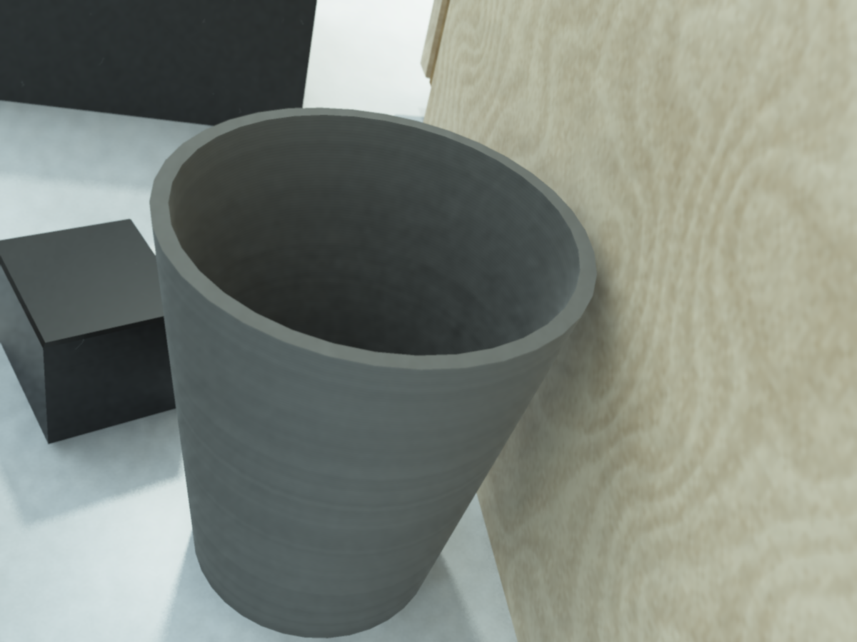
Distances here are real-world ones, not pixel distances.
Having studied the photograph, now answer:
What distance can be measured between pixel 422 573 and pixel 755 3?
0.125 metres

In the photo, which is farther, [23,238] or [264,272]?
[23,238]

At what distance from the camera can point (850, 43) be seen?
115mm

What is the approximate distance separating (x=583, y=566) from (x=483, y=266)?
0.063 m

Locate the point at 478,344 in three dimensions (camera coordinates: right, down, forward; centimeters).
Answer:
(1.1, 0.5, 20.5)

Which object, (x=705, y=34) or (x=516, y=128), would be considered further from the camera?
(x=516, y=128)

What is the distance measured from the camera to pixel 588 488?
7.06 inches

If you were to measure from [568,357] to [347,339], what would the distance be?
2.19 inches

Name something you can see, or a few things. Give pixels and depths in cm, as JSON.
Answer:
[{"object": "cup", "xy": [325, 425], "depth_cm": 14.9}]

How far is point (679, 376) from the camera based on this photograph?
150 mm

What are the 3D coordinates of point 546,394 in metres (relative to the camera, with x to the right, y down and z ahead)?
(0.024, 0.015, 0.200)

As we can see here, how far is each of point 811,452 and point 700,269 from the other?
0.036 meters

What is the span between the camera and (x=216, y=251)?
0.189m

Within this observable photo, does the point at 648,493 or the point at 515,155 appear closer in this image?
the point at 648,493

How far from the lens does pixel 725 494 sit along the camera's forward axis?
136mm

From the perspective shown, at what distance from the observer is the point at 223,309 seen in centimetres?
14.1

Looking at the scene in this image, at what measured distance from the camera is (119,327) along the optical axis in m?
0.215

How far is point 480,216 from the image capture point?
19.8cm
